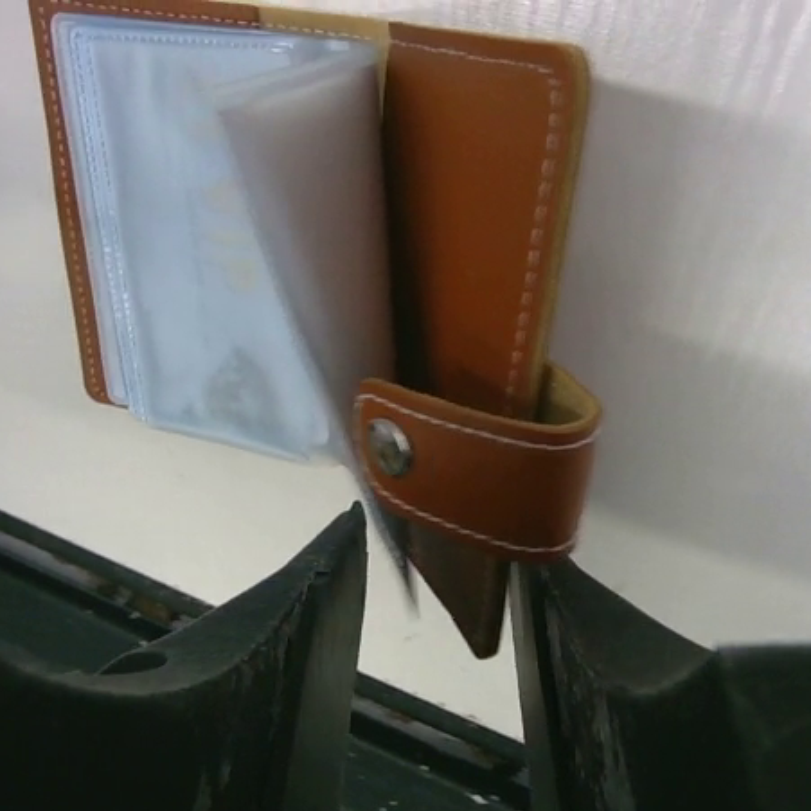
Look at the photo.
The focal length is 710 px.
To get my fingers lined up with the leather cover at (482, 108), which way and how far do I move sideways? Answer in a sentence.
The left-right offset of the leather cover at (482, 108) with respect to the end effector is 0.3 inches to the right.
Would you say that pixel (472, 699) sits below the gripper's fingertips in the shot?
Yes.
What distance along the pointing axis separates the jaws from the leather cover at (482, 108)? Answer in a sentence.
The forward distance from the fingertips along the tool axis to the leather cover at (482, 108) is 0.8 inches.
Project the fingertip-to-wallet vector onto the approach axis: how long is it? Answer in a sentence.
The remaining forward travel before the fingers are even with the wallet is 0.5 inches.
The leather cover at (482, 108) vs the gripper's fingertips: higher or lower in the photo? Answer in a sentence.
The leather cover at (482, 108) is higher in the photo.
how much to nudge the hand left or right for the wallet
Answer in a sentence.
To line the gripper up with the wallet, it needs to move 0.6 inches to the left.
